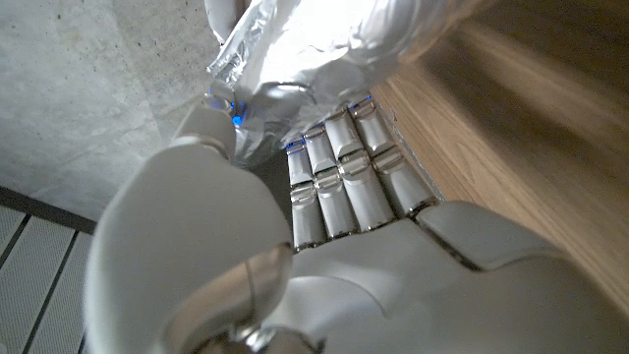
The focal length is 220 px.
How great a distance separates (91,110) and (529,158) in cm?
123.6

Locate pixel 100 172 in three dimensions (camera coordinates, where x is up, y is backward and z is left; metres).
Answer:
(0.045, -1.059, 1.012)

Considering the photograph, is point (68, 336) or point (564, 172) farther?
point (68, 336)

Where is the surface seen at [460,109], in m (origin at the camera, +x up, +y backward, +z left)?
(0.061, -0.197, -0.136)

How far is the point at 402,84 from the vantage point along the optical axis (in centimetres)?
29.2

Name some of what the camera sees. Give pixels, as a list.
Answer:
- shiny foil (314, 39)

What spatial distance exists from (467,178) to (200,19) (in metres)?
0.877

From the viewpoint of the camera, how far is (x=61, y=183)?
3.438 ft

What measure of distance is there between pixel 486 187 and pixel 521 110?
0.260 feet

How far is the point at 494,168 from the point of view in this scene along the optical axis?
182mm

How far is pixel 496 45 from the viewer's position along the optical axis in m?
0.141

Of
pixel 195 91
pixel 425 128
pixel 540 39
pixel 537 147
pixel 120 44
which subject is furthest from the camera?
pixel 195 91

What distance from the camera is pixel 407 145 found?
0.352 metres

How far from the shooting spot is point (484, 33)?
147 mm

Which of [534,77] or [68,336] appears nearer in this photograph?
[534,77]

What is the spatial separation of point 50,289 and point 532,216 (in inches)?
66.26

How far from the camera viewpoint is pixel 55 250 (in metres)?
1.091

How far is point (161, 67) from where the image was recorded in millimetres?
798
